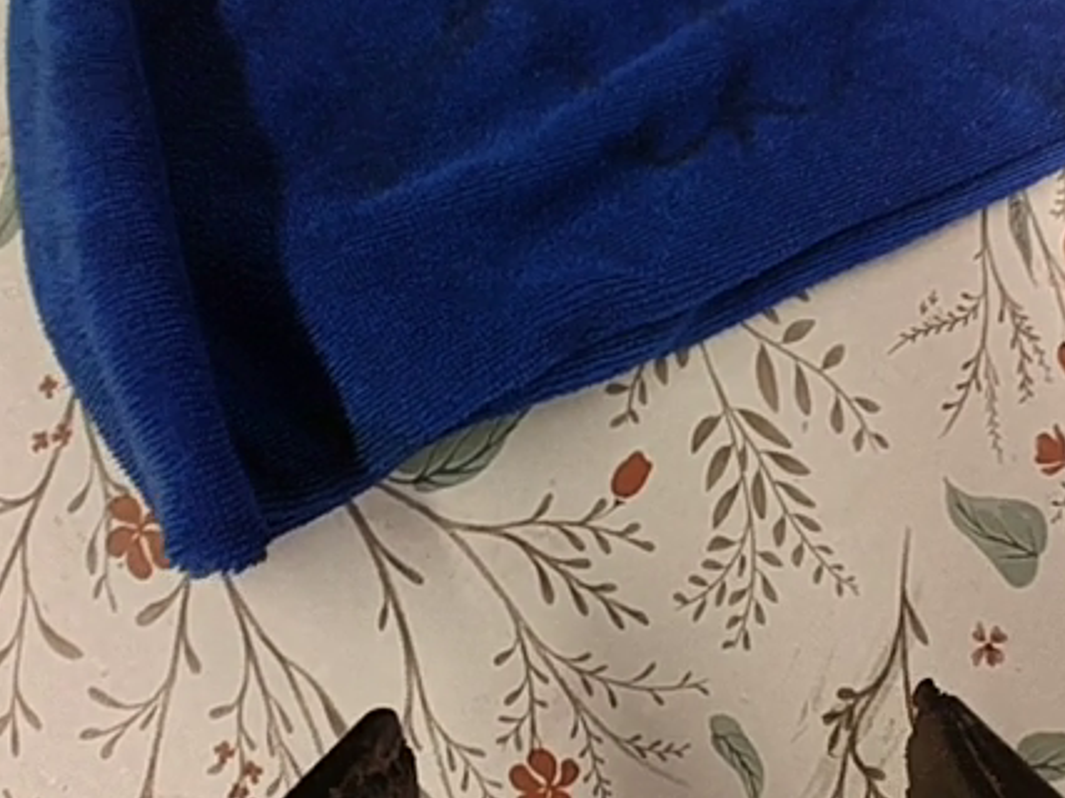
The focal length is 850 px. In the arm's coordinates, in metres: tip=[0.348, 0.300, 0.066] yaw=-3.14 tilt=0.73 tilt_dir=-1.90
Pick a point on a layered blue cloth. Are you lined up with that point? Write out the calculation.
Layered blue cloth: at (435, 113)
Where the gripper would land if lowered straight down: (574, 667)
Error right in the picture ≈ -0.029 m
Error up in the picture ≈ 0.103 m
Picture right, in the arm's axes = (cos(yaw), sin(yaw)) = (cos(-3.14), sin(-3.14)) = (-1.000, -0.002)
Picture up, in the arm's axes = (-sin(yaw), cos(yaw)) = (0.002, -1.000)
Move = error right · picture right + error up · picture up = -0.029 · (-1.000, -0.002) + 0.103 · (0.002, -1.000) = (0.029, -0.103) m
Goal = tip + move = (0.348, 0.300) + (0.029, -0.103) = (0.377, 0.197) m
Length of the move = √(0.029² + (-0.103)²) = 0.107 m
Lined up (within 0.02 m)? 0.107 ≥ 0.02, so no
